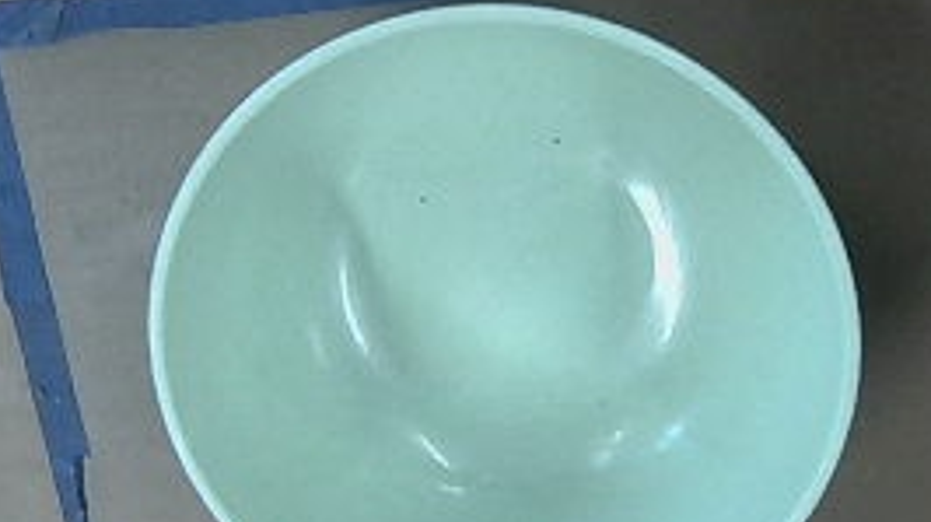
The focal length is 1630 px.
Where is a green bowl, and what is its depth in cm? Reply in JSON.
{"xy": [509, 324], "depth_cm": 36.7}
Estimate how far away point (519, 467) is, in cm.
36.8
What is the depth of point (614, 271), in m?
0.361
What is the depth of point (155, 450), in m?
0.384
